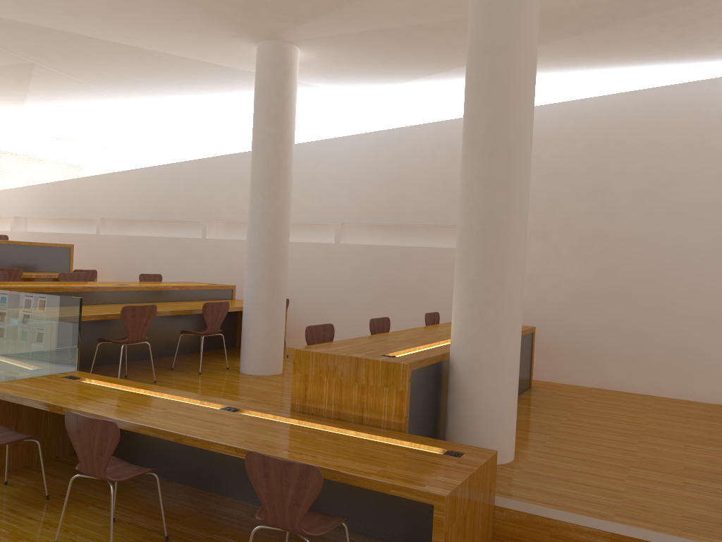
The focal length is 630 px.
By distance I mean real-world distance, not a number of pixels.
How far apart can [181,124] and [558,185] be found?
5.61 metres

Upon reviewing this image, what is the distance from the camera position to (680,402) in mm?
5899

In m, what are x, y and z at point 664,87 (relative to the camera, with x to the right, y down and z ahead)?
(2.99, -1.80, 6.17)

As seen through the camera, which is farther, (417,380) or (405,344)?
(405,344)

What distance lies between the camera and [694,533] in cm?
285

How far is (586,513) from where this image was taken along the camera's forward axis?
3013 millimetres

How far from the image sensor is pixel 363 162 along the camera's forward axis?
7.73m

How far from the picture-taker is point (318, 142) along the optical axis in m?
8.03

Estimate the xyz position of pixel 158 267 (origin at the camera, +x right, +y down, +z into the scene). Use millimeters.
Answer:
(-3007, -58, 9307)

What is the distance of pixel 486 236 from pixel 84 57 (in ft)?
19.2

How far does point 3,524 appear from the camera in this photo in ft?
11.1

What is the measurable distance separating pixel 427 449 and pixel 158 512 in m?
1.67

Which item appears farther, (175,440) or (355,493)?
(355,493)

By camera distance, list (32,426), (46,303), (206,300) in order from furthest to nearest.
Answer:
(206,300) → (46,303) → (32,426)

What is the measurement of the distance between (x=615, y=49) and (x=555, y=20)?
96 centimetres

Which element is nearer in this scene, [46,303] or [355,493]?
[355,493]

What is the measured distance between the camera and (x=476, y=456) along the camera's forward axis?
3.06 m

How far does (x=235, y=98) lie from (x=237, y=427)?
236 inches

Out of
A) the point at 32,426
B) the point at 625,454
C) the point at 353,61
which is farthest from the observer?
the point at 353,61

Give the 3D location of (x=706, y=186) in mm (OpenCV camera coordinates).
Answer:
(3305, -807, 5988)

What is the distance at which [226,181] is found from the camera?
28.6ft

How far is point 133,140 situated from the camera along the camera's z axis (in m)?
9.77

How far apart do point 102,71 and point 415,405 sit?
6.35 metres
